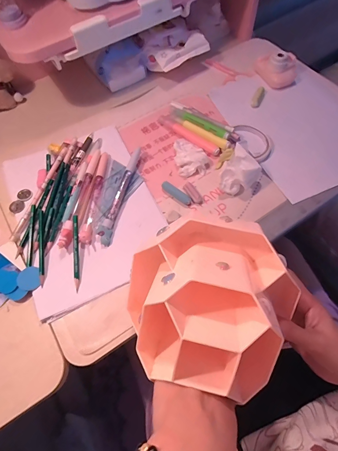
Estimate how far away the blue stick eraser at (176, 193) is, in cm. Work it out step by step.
Opposite edges: (162, 184), (191, 204)
Actual size across the view: about 5.9 cm
Apparent size = sqrt((191 - 162)^2 + (204 - 184)^2) = 35 px
Focal length: about 270 px
Distance from the camera = focal length * actual size / apparent size = 270 * 5.9 / 35 = 45.5 cm
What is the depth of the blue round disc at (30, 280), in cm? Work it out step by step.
Opposite edges: (28, 266), (28, 291)
Actual size across the view: about 3.5 cm
Apparent size = 291 - 266 = 25 px
Distance from the camera = focal length * actual size / apparent size = 270 * 3.5 / 25 = 37.8 cm
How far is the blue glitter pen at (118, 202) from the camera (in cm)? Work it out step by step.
Opposite edges: (137, 148), (103, 246)
Actual size across the view: about 16.8 cm
Apparent size = sqrt((137 - 103)^2 + (246 - 148)^2) = 104 px
Distance from the camera = focal length * actual size / apparent size = 270 * 16.8 / 104 = 43.6 cm
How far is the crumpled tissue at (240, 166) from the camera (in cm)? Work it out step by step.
Opposite edges: (250, 155), (227, 194)
Actual size across the view: about 7.2 cm
Apparent size = sqrt((250 - 227)^2 + (194 - 155)^2) = 45 px
Distance from the camera = focal length * actual size / apparent size = 270 * 7.2 / 45 = 43.2 cm
